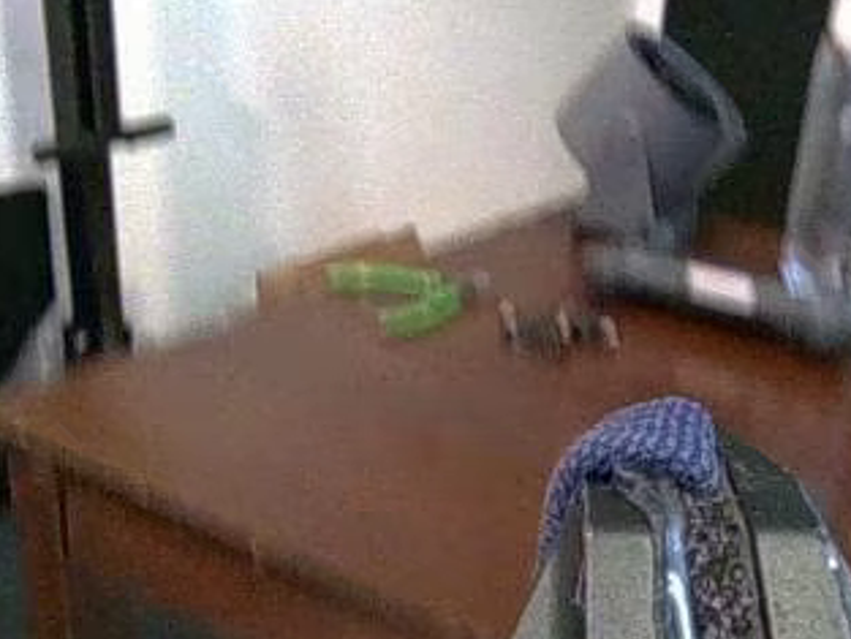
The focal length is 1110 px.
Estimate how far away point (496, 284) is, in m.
0.792
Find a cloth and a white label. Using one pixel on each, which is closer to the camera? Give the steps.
Cloth: at (664, 439), depth ≈ 9.7 cm
White label: at (727, 289), depth ≈ 72.9 cm
Depths: 9.7 < 72.9
Answer: cloth
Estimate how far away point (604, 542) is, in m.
0.084
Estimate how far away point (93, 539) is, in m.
0.531
